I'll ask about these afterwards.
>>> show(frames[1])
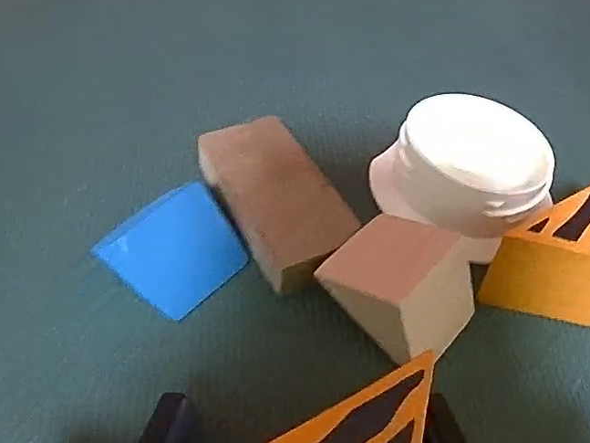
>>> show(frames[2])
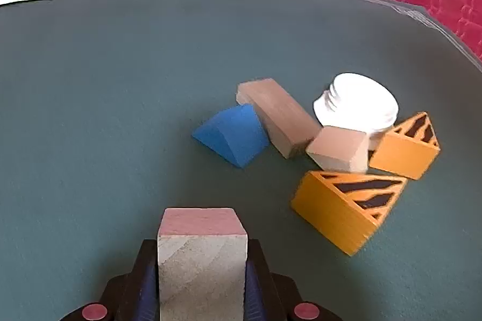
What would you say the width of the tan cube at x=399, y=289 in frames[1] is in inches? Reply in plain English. It's about 1.5 inches across.
